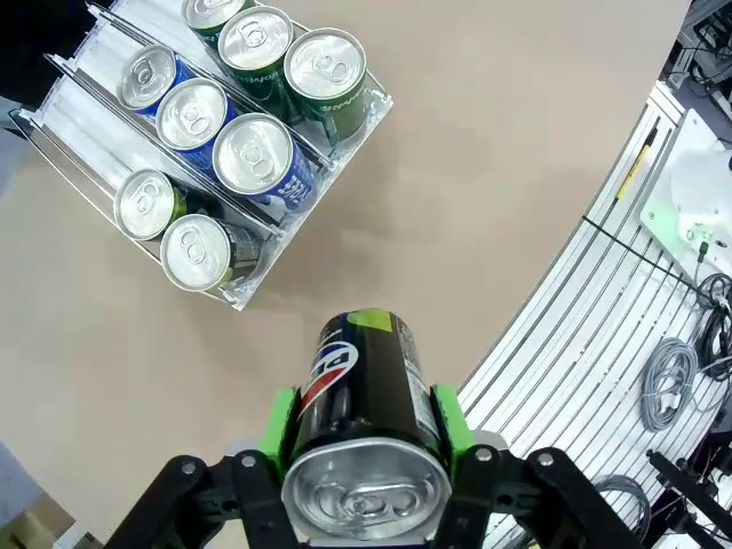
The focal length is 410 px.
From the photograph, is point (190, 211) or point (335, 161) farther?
point (335, 161)

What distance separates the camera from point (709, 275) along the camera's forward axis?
1.637 feet

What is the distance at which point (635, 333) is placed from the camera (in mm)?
528

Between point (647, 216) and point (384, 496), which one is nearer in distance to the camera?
point (384, 496)

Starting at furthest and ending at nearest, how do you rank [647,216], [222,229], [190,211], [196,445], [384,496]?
[647,216] > [196,445] > [190,211] > [222,229] > [384,496]

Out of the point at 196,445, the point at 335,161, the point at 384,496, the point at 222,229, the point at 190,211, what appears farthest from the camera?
the point at 196,445

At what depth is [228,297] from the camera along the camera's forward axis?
1.233 feet

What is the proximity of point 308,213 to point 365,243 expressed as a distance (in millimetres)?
61

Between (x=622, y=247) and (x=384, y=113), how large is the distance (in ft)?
1.328

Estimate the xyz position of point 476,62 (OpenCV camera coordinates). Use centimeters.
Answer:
(11.2, -22.1, 37.5)

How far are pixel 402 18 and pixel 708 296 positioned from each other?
0.618m

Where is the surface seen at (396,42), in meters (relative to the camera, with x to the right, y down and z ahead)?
(0.029, -0.239, 0.372)

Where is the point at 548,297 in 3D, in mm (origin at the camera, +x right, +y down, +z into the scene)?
(247, 29, 526)

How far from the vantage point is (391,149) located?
38.1 cm

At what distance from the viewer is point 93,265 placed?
1.267 ft

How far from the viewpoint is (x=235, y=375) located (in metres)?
0.395

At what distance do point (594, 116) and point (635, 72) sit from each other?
100mm

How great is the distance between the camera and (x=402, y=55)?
374mm

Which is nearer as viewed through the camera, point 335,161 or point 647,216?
point 335,161

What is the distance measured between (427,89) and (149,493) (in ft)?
1.299

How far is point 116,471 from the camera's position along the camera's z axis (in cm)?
40.3

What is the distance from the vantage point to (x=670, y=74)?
1.154m

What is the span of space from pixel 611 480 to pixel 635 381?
0.175 m
